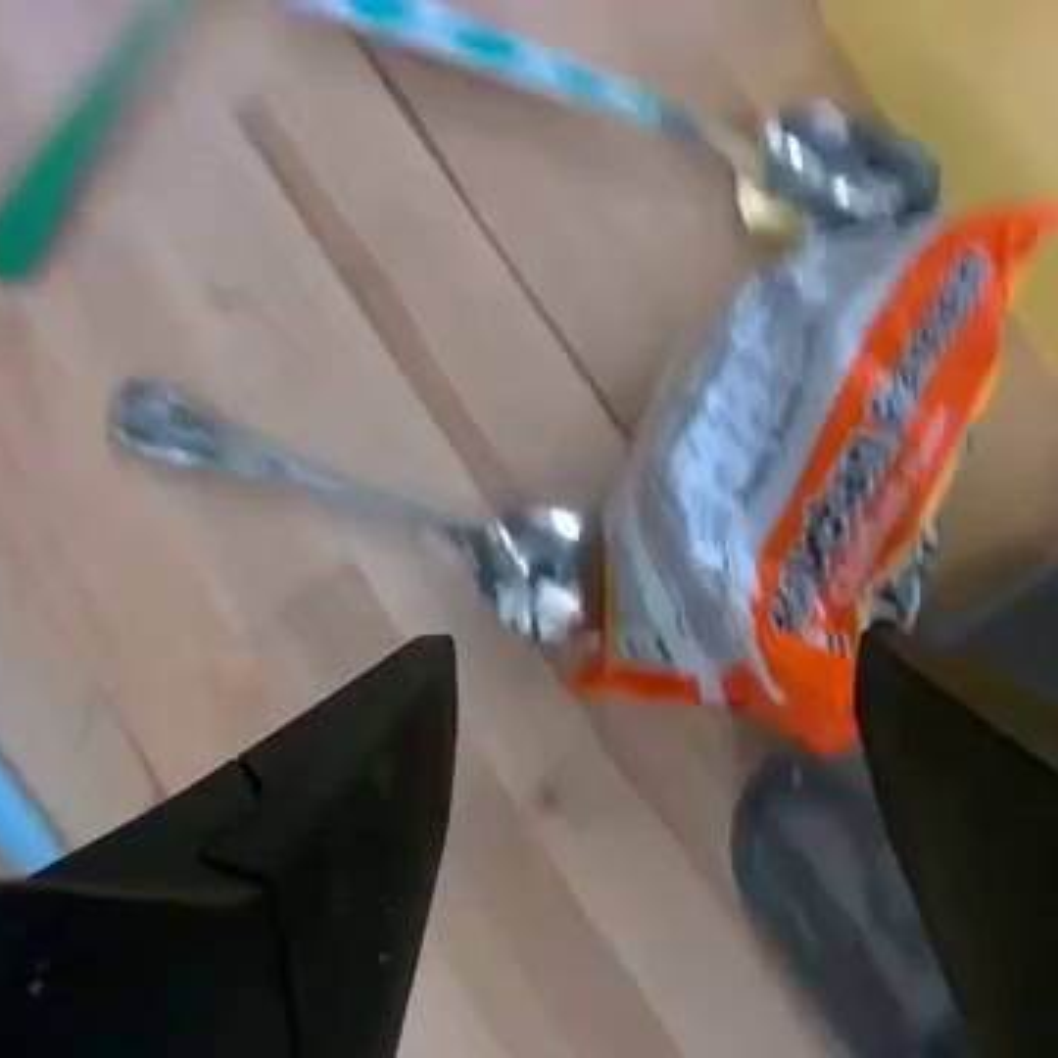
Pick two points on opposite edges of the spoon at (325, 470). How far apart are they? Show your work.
Real span ≈ 15.3 cm
Endpoints: (129, 380), (582, 589)
Span in the image = √((582 − 129)² + (589 − 380)²) = 499 px
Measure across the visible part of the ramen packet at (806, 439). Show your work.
Real span ≈ 11.7 cm
Endpoints: (701, 704), (892, 227)
Span in the image = √((892 − 701)² + (704 − 227)²) = 514 px
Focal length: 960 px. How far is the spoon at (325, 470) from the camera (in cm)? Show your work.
Distance from the camera = focal length × real span ÷ span in the image = 960 × 15.3 ÷ 499 = 29.4 cm
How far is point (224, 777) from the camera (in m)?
0.07
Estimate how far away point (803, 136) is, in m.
0.26
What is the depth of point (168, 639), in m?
0.29
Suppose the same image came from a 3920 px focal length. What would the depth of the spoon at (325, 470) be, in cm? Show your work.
Distance from the camera = focal length × real span ÷ span in the image = 3920 × 15.3 ÷ 499 = 120.2 cm
